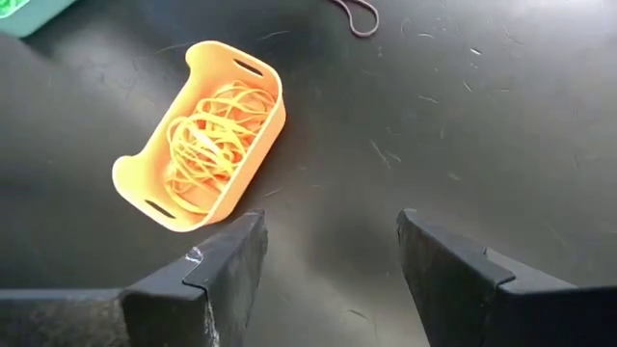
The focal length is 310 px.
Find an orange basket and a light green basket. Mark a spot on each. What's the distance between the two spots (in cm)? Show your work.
Orange basket: at (219, 64), depth ≈ 29.8 cm
Light green basket: at (31, 15), depth ≈ 37.3 cm
Gap across the image ≈ 26.2 cm
Depth gap = 37.3 - 29.8 = 7.5 cm
Straight-line distance = √(gap across the image² + depth gap²) = √(26.2² + 7.5²) = 27.3 cm
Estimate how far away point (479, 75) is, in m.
0.299
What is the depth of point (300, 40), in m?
0.335
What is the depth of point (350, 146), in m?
0.306
